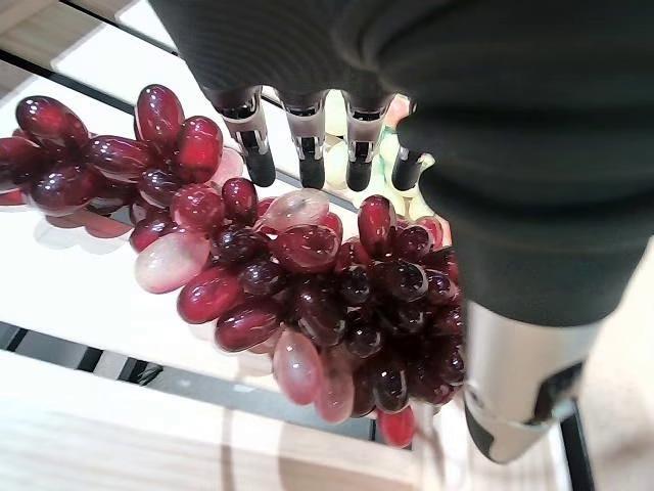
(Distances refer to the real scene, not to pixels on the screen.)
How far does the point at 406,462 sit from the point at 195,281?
14.4 cm

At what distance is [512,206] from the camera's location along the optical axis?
0.05 m

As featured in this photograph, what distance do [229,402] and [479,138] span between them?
15.1 centimetres

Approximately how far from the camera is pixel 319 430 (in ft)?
0.53

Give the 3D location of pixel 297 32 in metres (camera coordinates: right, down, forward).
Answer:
(-0.007, -0.044, 0.061)

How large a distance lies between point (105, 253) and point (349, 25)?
6.41 inches

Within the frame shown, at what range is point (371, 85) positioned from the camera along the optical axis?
88 millimetres

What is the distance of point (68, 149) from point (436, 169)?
0.515 ft

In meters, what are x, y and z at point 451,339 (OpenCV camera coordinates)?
(0.051, 0.032, 0.139)

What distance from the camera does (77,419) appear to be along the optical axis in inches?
5.11

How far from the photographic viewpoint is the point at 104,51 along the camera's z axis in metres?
0.23

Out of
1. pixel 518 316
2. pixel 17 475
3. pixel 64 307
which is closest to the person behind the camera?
pixel 518 316

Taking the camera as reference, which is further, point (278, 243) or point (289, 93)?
point (278, 243)

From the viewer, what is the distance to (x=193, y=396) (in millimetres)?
148

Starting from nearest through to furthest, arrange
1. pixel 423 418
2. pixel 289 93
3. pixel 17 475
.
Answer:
1. pixel 289 93
2. pixel 17 475
3. pixel 423 418

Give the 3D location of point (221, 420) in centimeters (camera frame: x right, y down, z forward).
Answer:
(-5.1, 7.2, 14.8)

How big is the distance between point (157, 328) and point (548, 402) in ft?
0.51

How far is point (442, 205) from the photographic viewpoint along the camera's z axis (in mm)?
61

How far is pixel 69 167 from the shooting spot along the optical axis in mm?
135

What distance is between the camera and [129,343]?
0.15 metres

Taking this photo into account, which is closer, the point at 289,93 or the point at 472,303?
the point at 472,303

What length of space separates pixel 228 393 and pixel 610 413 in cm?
19.5

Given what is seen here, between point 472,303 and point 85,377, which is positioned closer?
point 472,303
